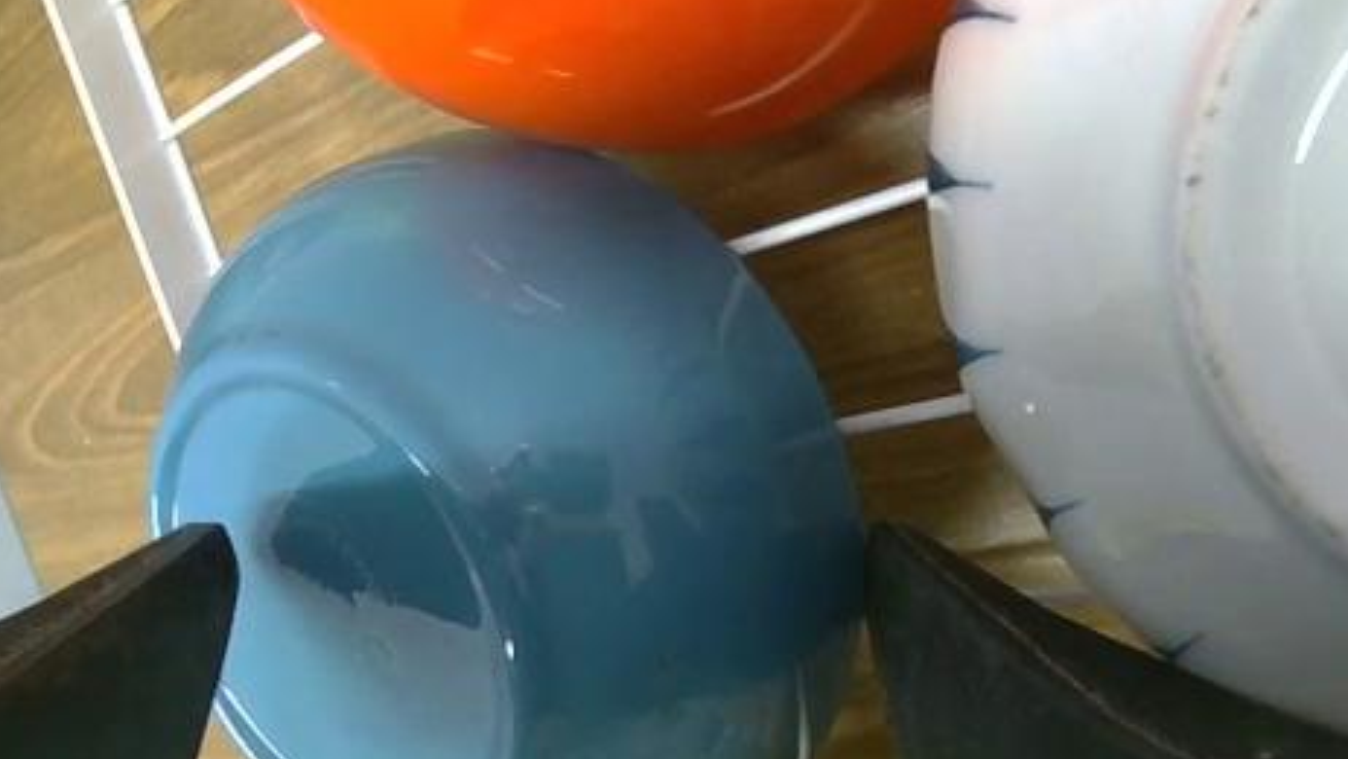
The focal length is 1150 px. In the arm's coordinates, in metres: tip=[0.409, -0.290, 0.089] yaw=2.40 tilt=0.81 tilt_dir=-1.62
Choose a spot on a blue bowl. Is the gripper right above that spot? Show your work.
Blue bowl: pixel (512, 529)
Where the gripper would land: (542, 554)
Gap right in the picture ~ 0.009 m, after correcting for the viewing angle (in raw pixels, the point is left of the landing spot)
Gap up in the picture ~ 0.012 m
Picture right, in the arm's axes = (cos(yaw), sin(yaw)) = (cos(2.40), sin(2.40)) = (-0.737, 0.675)
Picture up, in the arm's axes = (-sin(yaw), cos(yaw)) = (-0.675, -0.737)
Move = gap right * picture right + gap up * picture up = 0.009 * (-0.737, 0.675) + 0.012 * (-0.675, -0.737) = (-0.015, -0.003) m
Target = tip + move = (0.409, -0.290) + (-0.015, -0.003) = (0.394, -0.293) m
Distance to move = sqrt((-0.015)**2 + (-0.003)**2) = 0.015 m
Lined up (within 0.02 m)? 0.015 < 0.02, so yes
